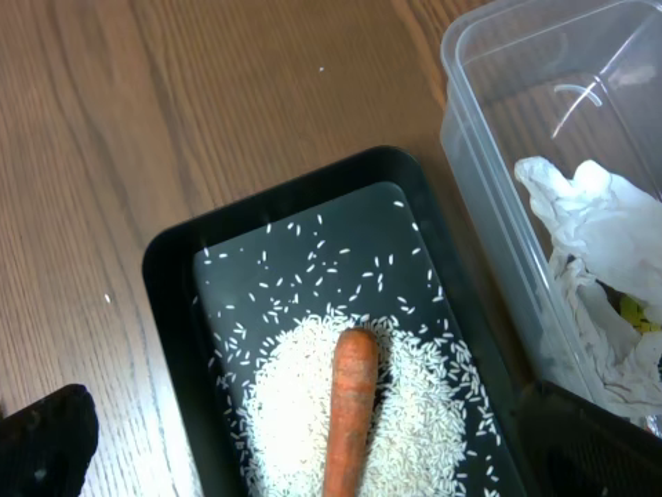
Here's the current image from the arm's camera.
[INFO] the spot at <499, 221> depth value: 9.0 inches
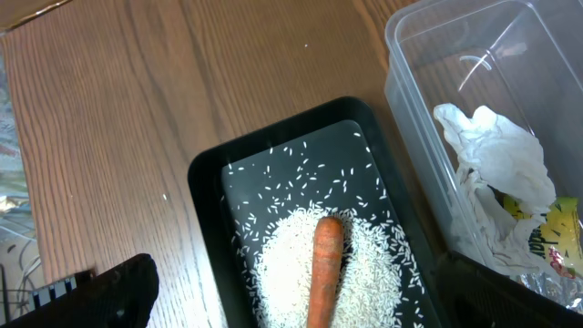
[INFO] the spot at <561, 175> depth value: 10.4 inches
